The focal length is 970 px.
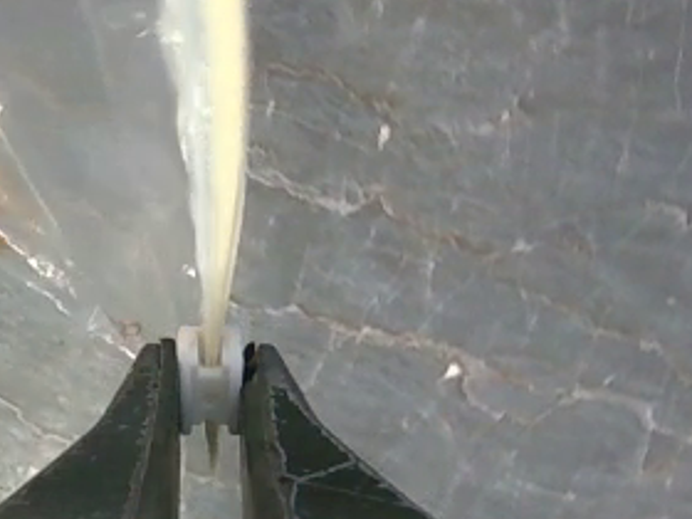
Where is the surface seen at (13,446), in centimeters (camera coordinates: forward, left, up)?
(30.4, 10.8, -6.1)

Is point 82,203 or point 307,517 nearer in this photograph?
point 307,517

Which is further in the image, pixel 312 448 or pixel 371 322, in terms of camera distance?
pixel 371 322

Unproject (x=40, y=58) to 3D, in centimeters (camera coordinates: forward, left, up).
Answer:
(24.7, 8.1, 5.3)

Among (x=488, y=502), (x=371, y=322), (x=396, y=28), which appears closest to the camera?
(x=396, y=28)

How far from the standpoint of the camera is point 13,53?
0.245m

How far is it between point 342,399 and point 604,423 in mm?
83

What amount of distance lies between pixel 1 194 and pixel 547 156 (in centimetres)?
15.3

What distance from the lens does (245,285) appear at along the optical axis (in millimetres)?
287

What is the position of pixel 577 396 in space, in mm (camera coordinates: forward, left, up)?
(311, -71, -42)

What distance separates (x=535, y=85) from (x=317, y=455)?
0.189m

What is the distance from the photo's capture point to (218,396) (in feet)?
0.447

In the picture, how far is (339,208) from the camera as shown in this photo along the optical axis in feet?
0.915

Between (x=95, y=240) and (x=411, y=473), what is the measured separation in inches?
5.04

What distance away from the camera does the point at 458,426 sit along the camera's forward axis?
31.2 cm

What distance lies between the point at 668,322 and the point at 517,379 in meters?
0.047

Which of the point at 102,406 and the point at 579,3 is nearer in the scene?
the point at 579,3

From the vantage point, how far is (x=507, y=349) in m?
0.302

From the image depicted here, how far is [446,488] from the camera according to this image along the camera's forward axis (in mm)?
322

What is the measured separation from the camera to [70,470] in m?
0.092

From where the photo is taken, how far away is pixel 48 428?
0.302m

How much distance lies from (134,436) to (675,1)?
21.1 centimetres

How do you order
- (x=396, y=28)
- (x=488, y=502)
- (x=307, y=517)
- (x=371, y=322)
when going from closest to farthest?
(x=307, y=517) < (x=396, y=28) < (x=371, y=322) < (x=488, y=502)
